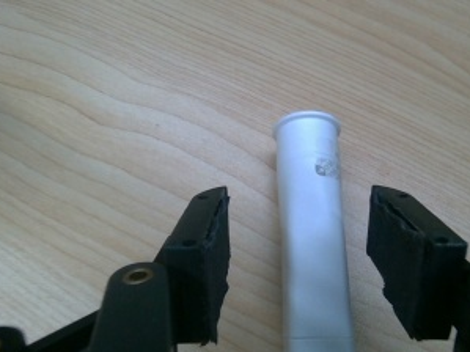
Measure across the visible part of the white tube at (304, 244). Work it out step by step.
True span ≈ 2.0 cm
Opposite edges: (283, 245), (342, 243)
Span in the image = √((342 − 283)² + (245 − 243)²) = 59 px
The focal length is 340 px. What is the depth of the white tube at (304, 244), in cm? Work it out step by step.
Distance from the camera = focal length × true span ÷ span in the image = 340 × 2.0 ÷ 59 = 11.5 cm
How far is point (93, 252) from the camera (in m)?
0.125
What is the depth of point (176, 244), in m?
0.071
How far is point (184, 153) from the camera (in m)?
0.146
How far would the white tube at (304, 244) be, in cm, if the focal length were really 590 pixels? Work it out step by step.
Distance from the camera = focal length × true span ÷ span in the image = 590 × 2.0 ÷ 59 = 20.0 cm
